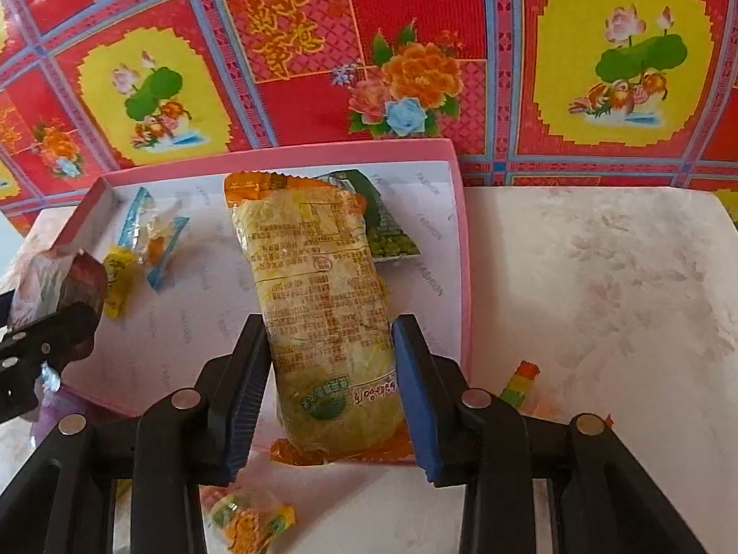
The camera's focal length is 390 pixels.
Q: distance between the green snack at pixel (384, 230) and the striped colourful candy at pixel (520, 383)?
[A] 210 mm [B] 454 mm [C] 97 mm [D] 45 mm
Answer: C
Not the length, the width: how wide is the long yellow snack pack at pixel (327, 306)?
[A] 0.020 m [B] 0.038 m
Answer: B
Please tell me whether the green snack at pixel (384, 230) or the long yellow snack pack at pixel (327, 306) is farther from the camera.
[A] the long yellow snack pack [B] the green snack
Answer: B
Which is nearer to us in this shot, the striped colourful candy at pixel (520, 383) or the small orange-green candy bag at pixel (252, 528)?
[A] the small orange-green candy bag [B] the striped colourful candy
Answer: A
